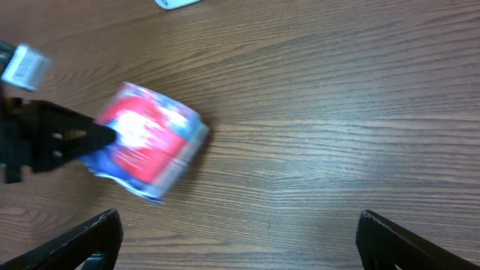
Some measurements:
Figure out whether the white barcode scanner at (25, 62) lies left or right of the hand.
Pretty sure it's left.
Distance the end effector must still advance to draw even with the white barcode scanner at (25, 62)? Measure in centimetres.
16.7 centimetres from the fingertips.
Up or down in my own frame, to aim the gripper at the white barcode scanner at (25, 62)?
Move up.
